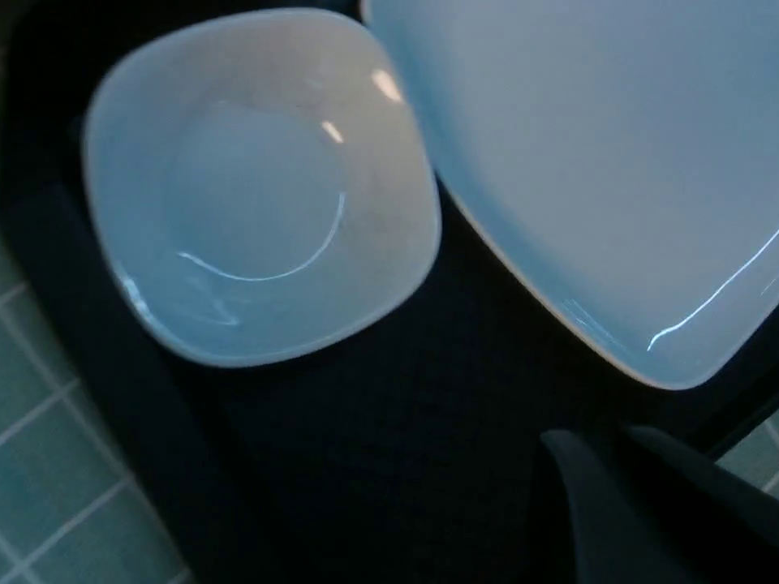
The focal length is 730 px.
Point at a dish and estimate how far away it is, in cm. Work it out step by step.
Position in the image: (264, 199)
Endpoints: (99, 239), (419, 133)
Span in the image = √((419 − 99)² + (239 − 133)²) = 337 px
Real span ≈ 12.4 cm
Depth = focal length × real span / span in the image = 730 × 12.4 / 337 = 26.9 cm
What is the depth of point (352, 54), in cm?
27.6
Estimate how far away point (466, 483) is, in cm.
30.0
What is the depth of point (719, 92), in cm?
34.1
